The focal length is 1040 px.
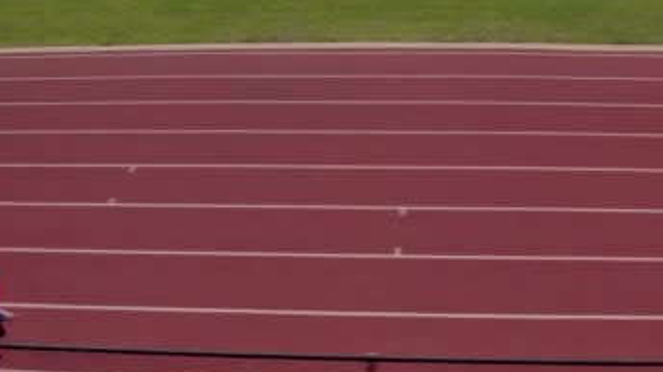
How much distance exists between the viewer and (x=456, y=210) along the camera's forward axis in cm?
1240

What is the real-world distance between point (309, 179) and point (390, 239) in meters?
1.95

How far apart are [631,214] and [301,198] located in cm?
394

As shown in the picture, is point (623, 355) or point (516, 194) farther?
point (516, 194)

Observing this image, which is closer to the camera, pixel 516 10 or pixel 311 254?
pixel 311 254

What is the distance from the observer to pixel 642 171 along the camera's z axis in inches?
517

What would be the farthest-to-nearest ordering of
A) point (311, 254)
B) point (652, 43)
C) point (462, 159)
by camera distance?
point (652, 43) > point (462, 159) > point (311, 254)

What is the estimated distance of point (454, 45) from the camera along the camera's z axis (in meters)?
17.9

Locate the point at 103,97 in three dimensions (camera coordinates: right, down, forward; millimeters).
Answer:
(-3498, -1353, 16333)

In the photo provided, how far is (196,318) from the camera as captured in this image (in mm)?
10407

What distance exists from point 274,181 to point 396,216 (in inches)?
74.3

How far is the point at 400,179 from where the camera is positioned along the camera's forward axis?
1318cm

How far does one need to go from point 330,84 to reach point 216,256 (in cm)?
544

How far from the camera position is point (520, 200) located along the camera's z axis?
1254 centimetres

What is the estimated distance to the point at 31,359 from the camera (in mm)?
9697

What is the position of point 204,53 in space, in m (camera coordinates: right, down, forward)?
(-2.15, -2.26, 18.00)

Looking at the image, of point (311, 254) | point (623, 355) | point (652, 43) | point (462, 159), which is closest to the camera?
point (623, 355)

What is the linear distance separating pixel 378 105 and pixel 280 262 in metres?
4.72

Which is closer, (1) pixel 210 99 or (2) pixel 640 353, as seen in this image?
(2) pixel 640 353

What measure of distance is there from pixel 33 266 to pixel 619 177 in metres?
7.09

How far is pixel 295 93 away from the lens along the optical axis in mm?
16095

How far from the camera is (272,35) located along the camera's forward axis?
18.6 m

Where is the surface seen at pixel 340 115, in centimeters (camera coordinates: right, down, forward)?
(13, -102, 1519)
